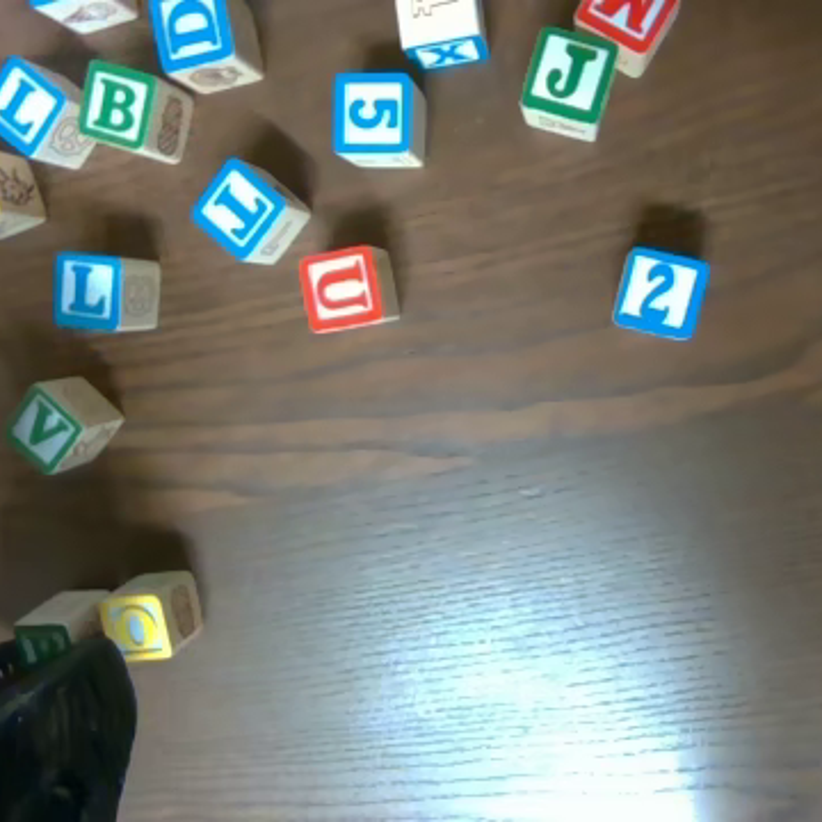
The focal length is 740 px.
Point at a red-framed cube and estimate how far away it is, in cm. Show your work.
Pixel: (345, 277)
Opposite edges: (305, 296), (393, 281)
Size in the image = √((393 - 305)² + (296 - 281)²) = 89 px
Actual size ≈ 3.5 cm
Depth = focal length · actual size / size in the image = 740 · 3.5 / 89 = 29.1 cm
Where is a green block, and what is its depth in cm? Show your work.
Pixel: (117, 101)
Opposite edges: (108, 142), (126, 68)
Size in the image = √((126 - 108)² + (142 - 68)²) = 76 px
Actual size ≈ 2.9 cm
Depth = focal length · actual size / size in the image = 740 · 2.9 / 76 = 28.2 cm
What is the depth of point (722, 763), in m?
0.330
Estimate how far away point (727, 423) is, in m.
0.309
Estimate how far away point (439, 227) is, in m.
0.314
